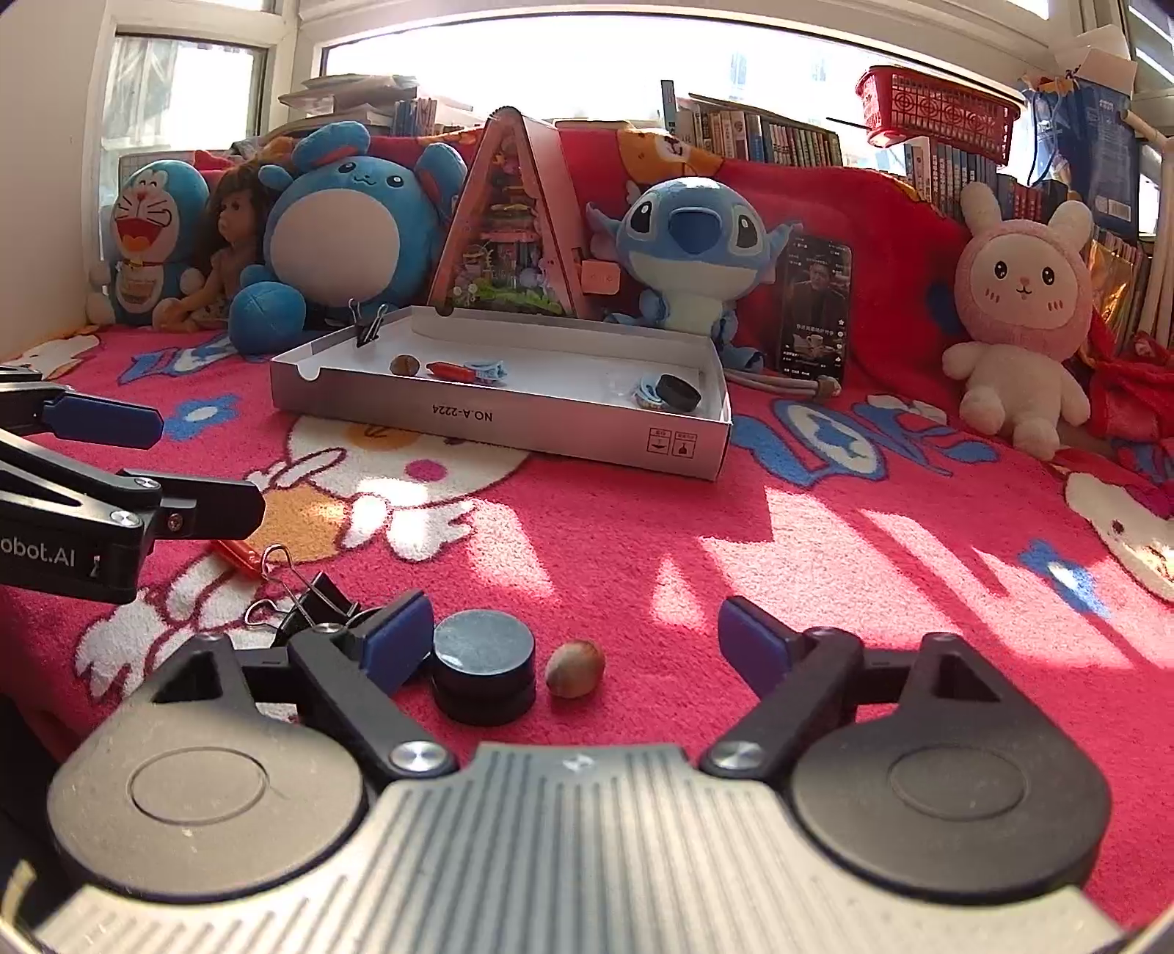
In a smallest-to-largest lineup, would putting the black puck at (483,654) after the brown nut-like ball at (577,664) be a mistake?
no

Is it a mistake to think the brown nut-like ball at (577,664) is smaller in real life than the black puck at (483,654)?
no

